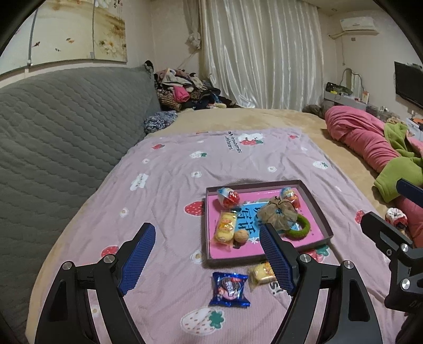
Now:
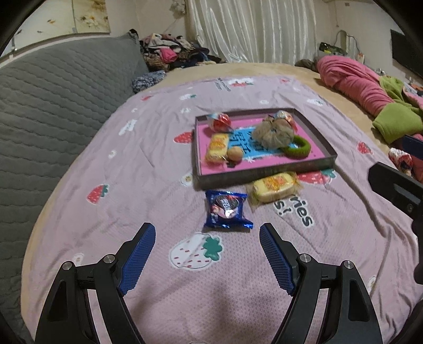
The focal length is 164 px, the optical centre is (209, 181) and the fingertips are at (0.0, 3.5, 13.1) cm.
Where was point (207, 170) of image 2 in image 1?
[215, 249]
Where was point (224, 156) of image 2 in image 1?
[231, 239]
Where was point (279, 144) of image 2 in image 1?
[282, 227]
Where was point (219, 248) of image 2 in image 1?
[222, 319]
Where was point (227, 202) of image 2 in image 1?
[231, 284]
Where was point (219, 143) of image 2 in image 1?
[227, 224]
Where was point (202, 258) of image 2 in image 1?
[207, 327]
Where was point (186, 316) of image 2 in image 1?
out of view
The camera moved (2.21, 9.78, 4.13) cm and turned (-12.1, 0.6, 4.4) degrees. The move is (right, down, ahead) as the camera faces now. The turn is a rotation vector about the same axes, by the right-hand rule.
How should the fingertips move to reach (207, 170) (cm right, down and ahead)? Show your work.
Match in image 1: (215, 249)
Lens distortion: too large to triangulate
Depth ≈ 32.6 cm
Right of the camera = (x - centre x) · depth / focal length = (207 - 209) · 32.6 / 164 = -0.4 cm
Down from the camera = (y - centre y) · depth / focal length = (170 - 181) · 32.6 / 164 = -2.2 cm
Offset = (right, down, depth) - fingertips = (-0.4, -2.2, 32.6) - (0.0, 3.5, 13.1) = (-0.4, -5.7, 19.5) cm
Would closing now pinch that exact spot? no
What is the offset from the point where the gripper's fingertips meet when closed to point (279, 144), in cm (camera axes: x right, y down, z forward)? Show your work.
Match in image 1: (282, 227)
Lens distortion: too large to triangulate
Depth ≈ 31.7 cm
Right of the camera ≈ 15.0 cm
Down from the camera ≈ -7.8 cm
Offset = (right, down, depth) - fingertips = (15.0, -7.8, 31.7) - (0.0, 3.5, 13.1) = (15.0, -11.3, 18.6) cm
Would closing now pinch that exact spot? no
